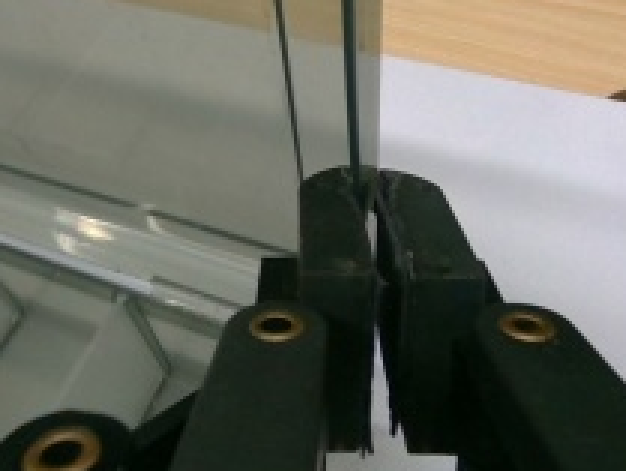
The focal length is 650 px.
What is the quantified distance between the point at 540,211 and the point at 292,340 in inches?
5.81

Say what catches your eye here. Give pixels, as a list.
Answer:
- lid (127, 109)

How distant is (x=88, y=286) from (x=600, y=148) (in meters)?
0.160

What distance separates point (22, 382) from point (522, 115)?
17.4 cm

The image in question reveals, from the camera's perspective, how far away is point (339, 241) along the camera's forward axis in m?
0.083

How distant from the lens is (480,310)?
7.5 centimetres

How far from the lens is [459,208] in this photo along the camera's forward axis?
0.655ft

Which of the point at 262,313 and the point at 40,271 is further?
the point at 40,271

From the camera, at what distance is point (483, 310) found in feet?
0.241

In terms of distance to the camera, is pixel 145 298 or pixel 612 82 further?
pixel 612 82

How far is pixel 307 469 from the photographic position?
2.10 inches

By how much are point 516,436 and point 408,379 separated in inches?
0.76

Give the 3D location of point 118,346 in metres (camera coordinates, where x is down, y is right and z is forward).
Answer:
(0.024, -0.043, 0.146)

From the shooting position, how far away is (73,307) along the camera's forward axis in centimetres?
16.2

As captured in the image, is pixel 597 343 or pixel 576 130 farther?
pixel 576 130

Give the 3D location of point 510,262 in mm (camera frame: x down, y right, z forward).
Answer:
(7, 57, 188)

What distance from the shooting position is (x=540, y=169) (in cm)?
20.5

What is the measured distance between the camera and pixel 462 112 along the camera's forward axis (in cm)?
22.1
